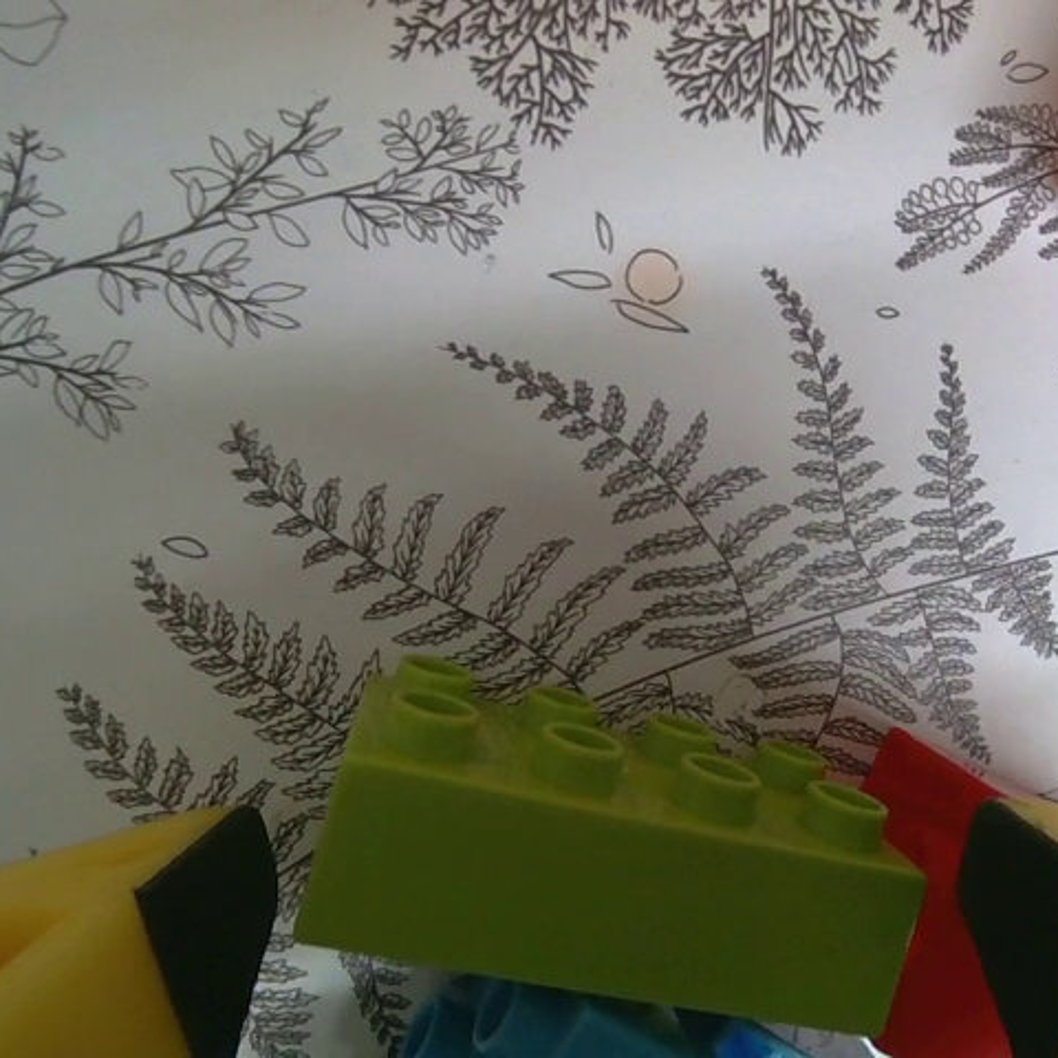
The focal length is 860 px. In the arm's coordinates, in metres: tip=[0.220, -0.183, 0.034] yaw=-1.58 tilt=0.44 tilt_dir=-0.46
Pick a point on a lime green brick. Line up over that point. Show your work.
Lime green brick: at (605, 847)
Going straight down, the gripper lands at: (616, 844)
Error right in the image ~ -0.003 m
Error up in the image ~ 0.003 m
Image right, in the arm's axes = (cos(yaw), sin(yaw)) = (cos(-1.58), sin(-1.58)) = (-0.009, -1.000)
Image up, in the arm's axes = (-sin(yaw), cos(yaw)) = (1.000, -0.009)
Move = error right * image right + error up * image up = -0.003 * (-0.009, -1.000) + 0.003 * (1.000, -0.009) = (0.003, 0.003) m
New position = tip + move = (0.220, -0.183) + (0.003, 0.003) = (0.223, -0.180) m
Distance to move = sqrt(0.003**2 + 0.003**2) = 0.004 m
Lined up before moving (within 0.02 m)? 0.004 < 0.02, so yes
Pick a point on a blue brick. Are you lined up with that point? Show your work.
Blue brick: at (530, 1026)
Going straight down, the gripper lands at: (616, 844)
Error right in the image ~ -0.011 m
Error up in the image ~ -0.019 m
Image right, in the arm's axes = (cos(yaw), sin(yaw)) = (cos(-1.58), sin(-1.58)) = (-0.009, -1.000)
Image up, in the arm's axes = (-sin(yaw), cos(yaw)) = (1.000, -0.009)
Move = error right * image right + error up * image up = -0.011 * (-0.009, -1.000) + (-0.019) * (1.000, -0.009) = (-0.019, 0.011) m
New position = tip + move = (0.220, -0.183) + (-0.019, 0.011) = (0.201, -0.172) m
Distance to move = sqrt((-0.019)**2 + 0.011**2) = 0.022 m
Lined up (within 0.02 m)? 0.022 >= 0.02, so no
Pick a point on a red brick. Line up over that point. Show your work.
Red brick: at (953, 951)
Going straight down, the gripper lands at: (616, 844)
Error right in the image ~ 0.041 m
Error up in the image ~ -0.019 m
Image right, in the arm's axes = (cos(yaw), sin(yaw)) = (cos(-1.58), sin(-1.58)) = (-0.009, -1.000)
Image up, in the arm's axes = (-sin(yaw), cos(yaw)) = (1.000, -0.009)
Move = error right * image right + error up * image up = 0.041 * (-0.009, -1.000) + (-0.019) * (1.000, -0.009) = (-0.019, -0.041) m
New position = tip + move = (0.220, -0.183) + (-0.019, -0.041) = (0.201, -0.224) m
Distance to move = sqrt((-0.019)**2 + (-0.041)**2) = 0.045 m
Lined up before moving (within 0.02 m)? 0.045 >= 0.02, so no
